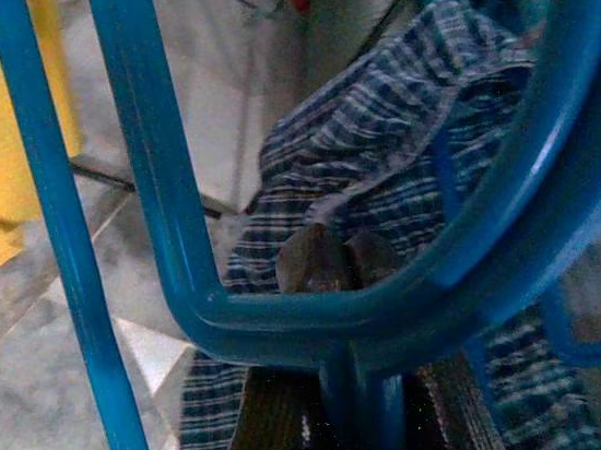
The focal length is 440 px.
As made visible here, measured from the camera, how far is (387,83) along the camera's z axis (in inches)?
8.96

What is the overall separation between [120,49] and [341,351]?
6.6 centimetres

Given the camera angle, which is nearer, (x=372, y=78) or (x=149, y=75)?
(x=149, y=75)

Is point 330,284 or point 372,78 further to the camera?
point 372,78

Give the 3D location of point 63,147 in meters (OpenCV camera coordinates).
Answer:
(-0.047, -0.015, 0.088)

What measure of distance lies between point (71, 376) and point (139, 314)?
142 millimetres

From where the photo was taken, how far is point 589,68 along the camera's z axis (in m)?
0.051

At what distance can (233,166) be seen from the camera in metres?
0.970

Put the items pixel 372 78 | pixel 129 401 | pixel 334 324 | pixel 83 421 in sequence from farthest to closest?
pixel 83 421 > pixel 372 78 > pixel 129 401 > pixel 334 324

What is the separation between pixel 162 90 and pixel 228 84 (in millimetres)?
1008

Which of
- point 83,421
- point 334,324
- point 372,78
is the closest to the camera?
point 334,324

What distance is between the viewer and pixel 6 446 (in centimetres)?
63.0

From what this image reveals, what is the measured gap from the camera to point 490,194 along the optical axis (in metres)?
0.058

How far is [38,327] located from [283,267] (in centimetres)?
76.0

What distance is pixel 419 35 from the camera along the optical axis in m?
0.231

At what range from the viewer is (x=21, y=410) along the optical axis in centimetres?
65.2

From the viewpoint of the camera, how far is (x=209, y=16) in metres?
1.069

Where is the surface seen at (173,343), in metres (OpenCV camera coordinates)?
(-0.231, 0.216, 0.804)

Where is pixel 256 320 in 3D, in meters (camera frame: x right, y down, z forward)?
(-0.007, 0.014, 0.066)

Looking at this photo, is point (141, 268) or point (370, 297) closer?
point (370, 297)

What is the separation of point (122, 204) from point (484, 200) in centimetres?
85.2

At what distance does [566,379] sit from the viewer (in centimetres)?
16.8

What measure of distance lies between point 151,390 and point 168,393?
0.102 feet
